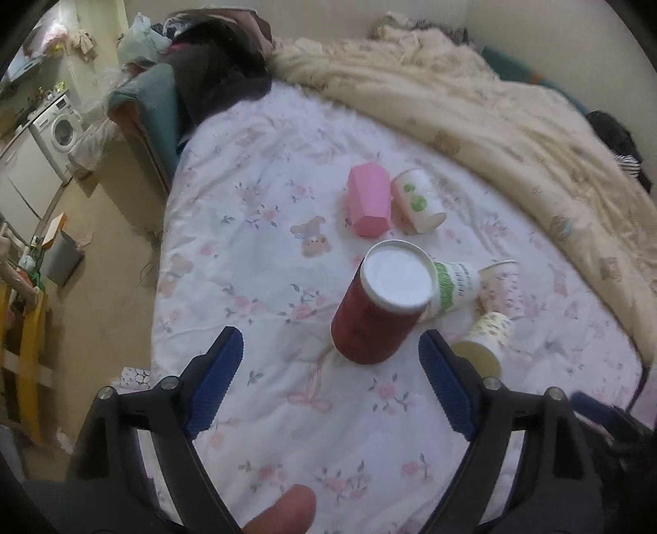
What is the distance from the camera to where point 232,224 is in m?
0.345

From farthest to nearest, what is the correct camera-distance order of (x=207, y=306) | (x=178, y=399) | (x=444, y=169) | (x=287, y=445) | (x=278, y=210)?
1. (x=444, y=169)
2. (x=278, y=210)
3. (x=207, y=306)
4. (x=287, y=445)
5. (x=178, y=399)

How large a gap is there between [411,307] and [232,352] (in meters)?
0.120

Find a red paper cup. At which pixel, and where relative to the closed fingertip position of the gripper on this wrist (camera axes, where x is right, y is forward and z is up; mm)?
[372, 321], offset (32, 58, -9)

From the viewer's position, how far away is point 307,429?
0.217 m

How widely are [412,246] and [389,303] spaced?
2.11 inches

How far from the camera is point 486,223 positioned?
14.43 inches

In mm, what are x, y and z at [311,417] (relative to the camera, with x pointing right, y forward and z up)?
(-19, 225, -157)

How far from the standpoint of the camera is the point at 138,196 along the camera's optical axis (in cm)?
65.0

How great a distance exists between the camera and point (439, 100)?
17.44 inches

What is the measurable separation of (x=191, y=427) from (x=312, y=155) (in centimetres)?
45.5

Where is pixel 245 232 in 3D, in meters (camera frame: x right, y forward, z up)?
(-0.118, 0.339, 0.044)

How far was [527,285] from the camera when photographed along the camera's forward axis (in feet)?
0.998

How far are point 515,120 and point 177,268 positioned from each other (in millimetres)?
870

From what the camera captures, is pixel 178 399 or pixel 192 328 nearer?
pixel 178 399

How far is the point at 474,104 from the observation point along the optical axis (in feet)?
1.734

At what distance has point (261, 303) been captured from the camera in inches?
11.44

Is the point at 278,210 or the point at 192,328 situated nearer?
the point at 192,328
